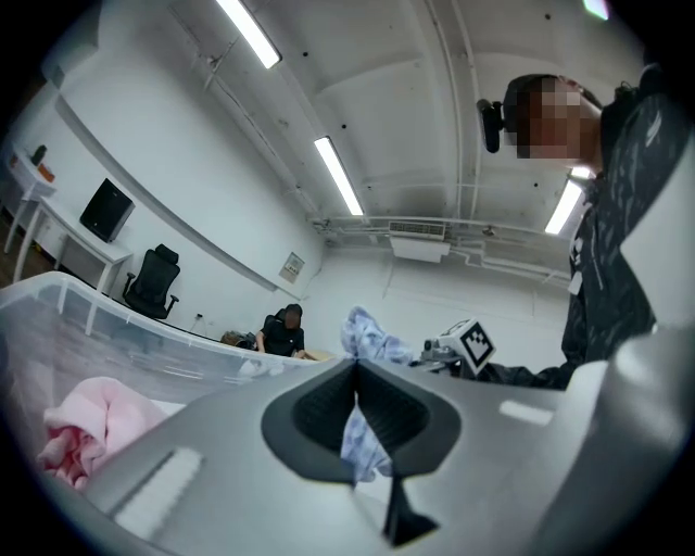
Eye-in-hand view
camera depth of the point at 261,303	9.3 feet.
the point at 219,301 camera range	7.2 feet.
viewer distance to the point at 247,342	6.6 feet.
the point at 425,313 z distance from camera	8.4 feet.
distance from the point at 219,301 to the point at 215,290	0.6 feet.
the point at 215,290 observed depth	7.0 feet.
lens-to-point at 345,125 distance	5.7 feet.
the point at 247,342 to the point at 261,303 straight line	3.2 feet.
